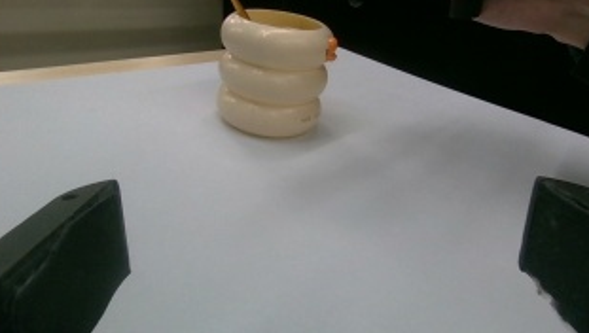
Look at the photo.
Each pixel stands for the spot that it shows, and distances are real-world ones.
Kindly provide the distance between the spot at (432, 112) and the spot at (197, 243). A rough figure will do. 14 in
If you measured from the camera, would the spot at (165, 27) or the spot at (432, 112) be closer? the spot at (432, 112)
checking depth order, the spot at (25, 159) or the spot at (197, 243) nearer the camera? the spot at (197, 243)
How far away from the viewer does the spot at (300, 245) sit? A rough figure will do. 10 in
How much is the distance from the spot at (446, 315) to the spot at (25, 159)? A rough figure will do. 12 in
